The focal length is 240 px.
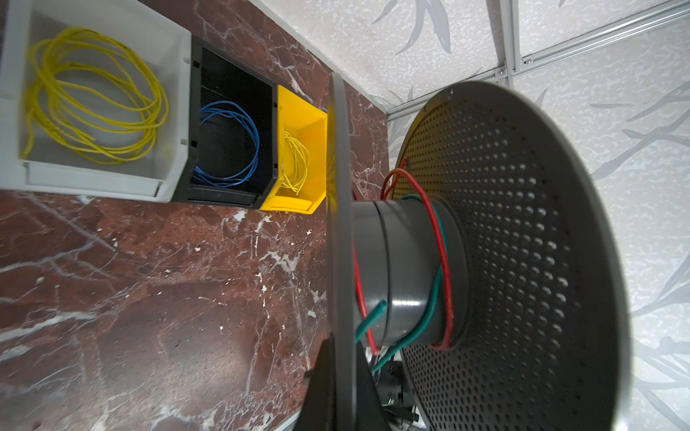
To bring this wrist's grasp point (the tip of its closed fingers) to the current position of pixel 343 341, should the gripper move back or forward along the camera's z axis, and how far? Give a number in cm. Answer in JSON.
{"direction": "back", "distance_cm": 3.6}

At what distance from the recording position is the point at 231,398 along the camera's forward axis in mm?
359

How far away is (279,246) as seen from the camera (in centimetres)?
45.0

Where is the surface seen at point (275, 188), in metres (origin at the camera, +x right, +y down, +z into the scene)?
(-0.104, -0.038, 0.372)

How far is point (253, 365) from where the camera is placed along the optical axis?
39.1 cm

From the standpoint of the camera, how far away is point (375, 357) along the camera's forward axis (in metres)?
0.224

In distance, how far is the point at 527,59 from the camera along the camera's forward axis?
666 millimetres

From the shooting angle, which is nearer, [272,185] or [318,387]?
[318,387]

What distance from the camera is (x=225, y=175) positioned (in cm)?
37.5

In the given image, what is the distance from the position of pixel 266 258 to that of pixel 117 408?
0.234 m

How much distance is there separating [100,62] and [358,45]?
1.725 ft

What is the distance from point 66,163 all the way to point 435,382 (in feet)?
1.234

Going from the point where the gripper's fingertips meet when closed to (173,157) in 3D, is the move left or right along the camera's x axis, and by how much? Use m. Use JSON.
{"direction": "left", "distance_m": 0.185}

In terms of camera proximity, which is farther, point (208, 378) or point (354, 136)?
point (354, 136)

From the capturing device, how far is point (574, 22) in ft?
1.876

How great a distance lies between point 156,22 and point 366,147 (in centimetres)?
54.8

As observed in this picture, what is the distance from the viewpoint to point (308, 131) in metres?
0.486

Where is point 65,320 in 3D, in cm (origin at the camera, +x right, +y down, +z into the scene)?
(-27.5, 9.8, 23.9)

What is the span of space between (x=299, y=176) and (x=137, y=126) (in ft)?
0.857

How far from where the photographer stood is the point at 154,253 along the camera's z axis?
0.981 ft

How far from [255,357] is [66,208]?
30.3 centimetres

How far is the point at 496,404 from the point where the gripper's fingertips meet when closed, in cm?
6.6

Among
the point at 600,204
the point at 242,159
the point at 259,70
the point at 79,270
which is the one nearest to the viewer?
the point at 600,204

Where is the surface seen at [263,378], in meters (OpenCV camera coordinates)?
(-0.134, 0.255, 0.402)

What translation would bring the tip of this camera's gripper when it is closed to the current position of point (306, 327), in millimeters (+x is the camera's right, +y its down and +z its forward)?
(-74, 163, 395)

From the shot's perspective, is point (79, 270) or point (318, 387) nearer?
point (318, 387)

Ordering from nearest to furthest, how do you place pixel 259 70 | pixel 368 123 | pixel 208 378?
pixel 208 378 → pixel 259 70 → pixel 368 123
